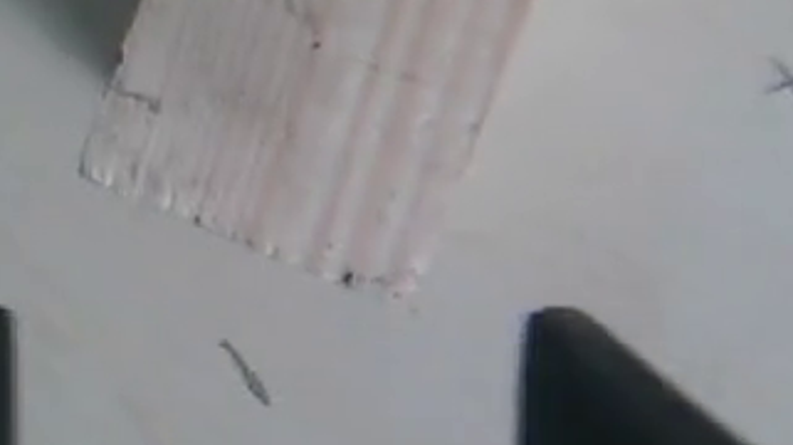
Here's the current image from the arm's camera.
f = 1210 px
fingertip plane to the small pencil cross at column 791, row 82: 8.6 centimeters
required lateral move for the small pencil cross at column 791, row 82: right
